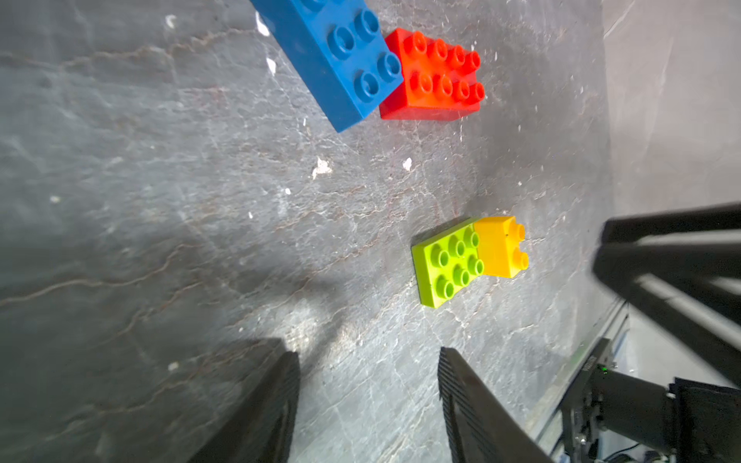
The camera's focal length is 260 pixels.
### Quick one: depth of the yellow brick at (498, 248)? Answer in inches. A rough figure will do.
That's 6 inches.

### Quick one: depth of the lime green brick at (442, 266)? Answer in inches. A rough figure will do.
That's 5 inches.

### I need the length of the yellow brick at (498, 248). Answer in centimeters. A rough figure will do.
I'd put the yellow brick at (498, 248) at 3 centimeters.

